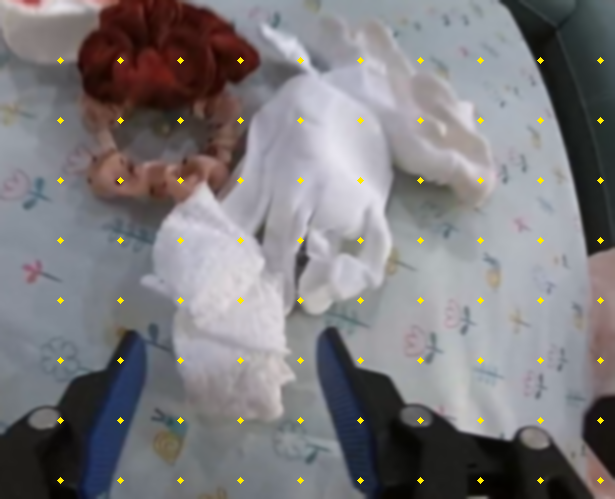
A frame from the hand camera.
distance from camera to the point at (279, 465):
15.5 centimeters.
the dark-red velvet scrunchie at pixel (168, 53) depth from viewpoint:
13.9 centimeters.
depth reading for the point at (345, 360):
10.8 centimeters.
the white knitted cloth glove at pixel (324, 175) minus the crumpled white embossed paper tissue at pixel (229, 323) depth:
3.4 centimeters.
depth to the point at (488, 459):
7.7 centimeters.
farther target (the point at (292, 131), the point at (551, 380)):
The point at (551, 380).
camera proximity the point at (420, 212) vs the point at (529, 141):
The point at (420, 212).
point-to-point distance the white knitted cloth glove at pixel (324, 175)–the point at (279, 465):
12.0 centimeters.
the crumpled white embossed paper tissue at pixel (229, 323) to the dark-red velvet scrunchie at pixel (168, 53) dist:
10.3 centimeters.
